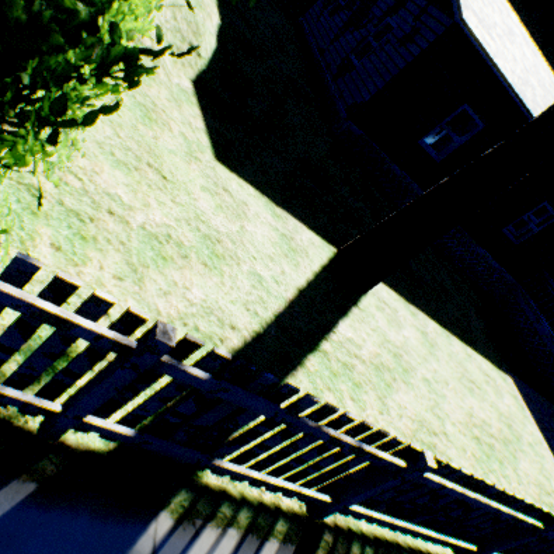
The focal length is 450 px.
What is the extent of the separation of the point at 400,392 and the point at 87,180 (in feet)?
17.6

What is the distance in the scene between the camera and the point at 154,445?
129 inches

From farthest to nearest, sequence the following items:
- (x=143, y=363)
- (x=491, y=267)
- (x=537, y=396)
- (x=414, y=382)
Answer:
(x=491, y=267) → (x=537, y=396) → (x=414, y=382) → (x=143, y=363)

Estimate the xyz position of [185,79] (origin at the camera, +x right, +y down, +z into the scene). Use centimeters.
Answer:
(-172, -374, 798)

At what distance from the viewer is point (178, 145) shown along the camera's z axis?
6.39 meters

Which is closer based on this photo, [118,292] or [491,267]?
[118,292]

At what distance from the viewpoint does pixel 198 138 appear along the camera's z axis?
699 cm

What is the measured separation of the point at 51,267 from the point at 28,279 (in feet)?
5.70

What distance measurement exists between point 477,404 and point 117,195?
8.02 m

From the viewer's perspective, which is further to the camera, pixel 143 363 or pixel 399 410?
pixel 399 410

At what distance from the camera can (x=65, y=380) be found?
272cm

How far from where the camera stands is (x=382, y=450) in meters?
3.70

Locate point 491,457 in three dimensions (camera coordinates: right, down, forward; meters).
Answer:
(3.70, 3.04, 8.29)

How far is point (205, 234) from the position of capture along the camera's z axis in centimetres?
562

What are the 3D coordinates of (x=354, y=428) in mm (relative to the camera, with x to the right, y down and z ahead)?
(552, 1055, 3409)

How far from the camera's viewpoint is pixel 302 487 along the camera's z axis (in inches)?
160

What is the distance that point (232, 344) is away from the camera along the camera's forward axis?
486 cm

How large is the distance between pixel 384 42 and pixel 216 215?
30.5 feet

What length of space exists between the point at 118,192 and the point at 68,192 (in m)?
0.63

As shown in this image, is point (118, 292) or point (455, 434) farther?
point (455, 434)

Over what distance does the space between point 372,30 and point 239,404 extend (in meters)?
13.6

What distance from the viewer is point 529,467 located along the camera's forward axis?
9415mm

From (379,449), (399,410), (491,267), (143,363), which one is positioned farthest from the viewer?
(491,267)
